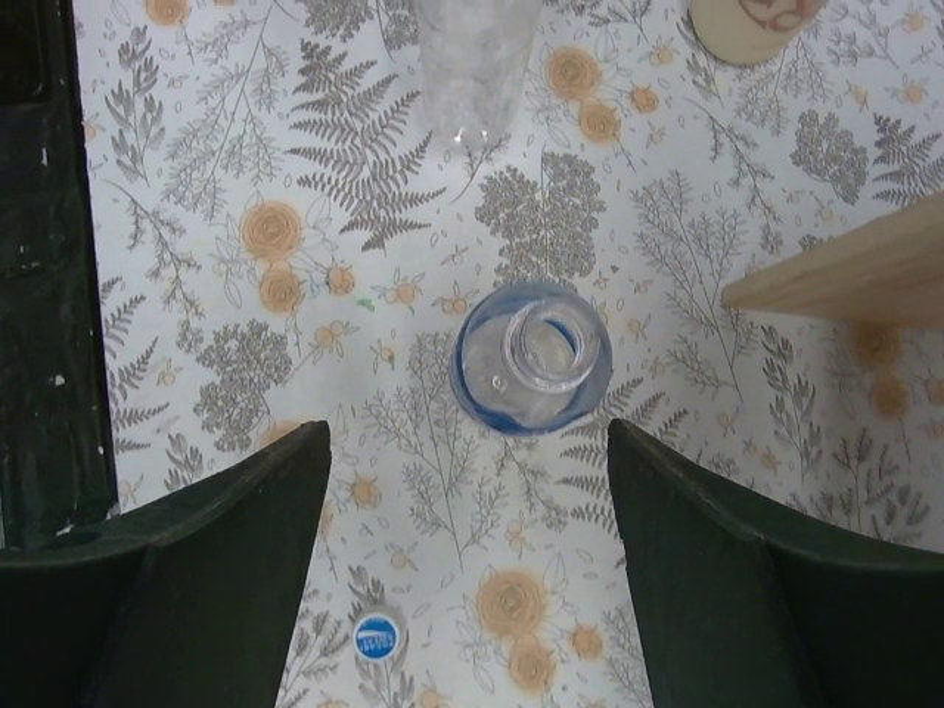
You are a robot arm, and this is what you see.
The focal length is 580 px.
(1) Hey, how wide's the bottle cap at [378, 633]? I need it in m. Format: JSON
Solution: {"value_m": 0.029}
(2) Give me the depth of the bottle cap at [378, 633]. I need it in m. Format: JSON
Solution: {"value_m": 0.350}
